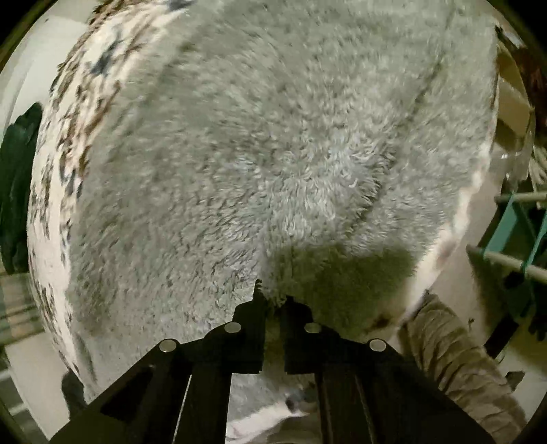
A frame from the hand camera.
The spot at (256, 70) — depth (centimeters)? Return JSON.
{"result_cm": 7.8}
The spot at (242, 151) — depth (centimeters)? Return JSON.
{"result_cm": 8.9}
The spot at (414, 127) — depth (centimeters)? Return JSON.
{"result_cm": 7.8}
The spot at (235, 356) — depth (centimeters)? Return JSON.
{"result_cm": 6.1}
